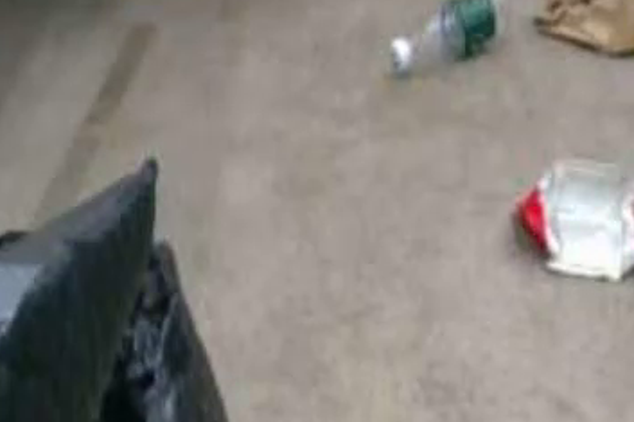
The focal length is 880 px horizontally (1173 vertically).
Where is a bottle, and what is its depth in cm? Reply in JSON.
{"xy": [466, 20], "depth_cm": 116.1}
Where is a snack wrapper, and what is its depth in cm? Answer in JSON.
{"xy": [586, 214], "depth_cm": 81.0}
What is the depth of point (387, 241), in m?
0.871
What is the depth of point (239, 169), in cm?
99.6
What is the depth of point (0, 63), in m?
1.274
